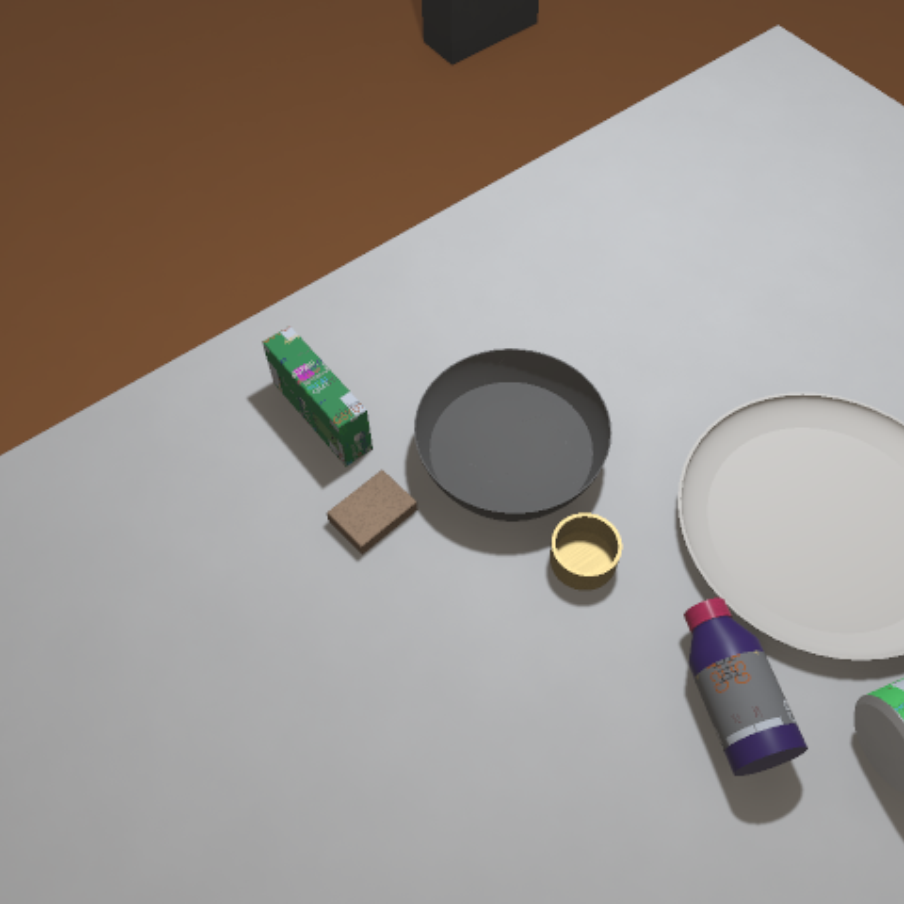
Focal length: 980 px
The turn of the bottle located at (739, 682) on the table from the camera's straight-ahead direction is 14 degrees.
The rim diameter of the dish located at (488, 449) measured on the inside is 14.7 cm.
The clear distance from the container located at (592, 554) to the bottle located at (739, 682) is 5.8 cm.
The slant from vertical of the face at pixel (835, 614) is 90 degrees.
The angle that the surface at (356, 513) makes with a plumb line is 90 degrees.
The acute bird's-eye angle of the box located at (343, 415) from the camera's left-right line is 52 degrees.
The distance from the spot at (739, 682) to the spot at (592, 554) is 14.7 cm.
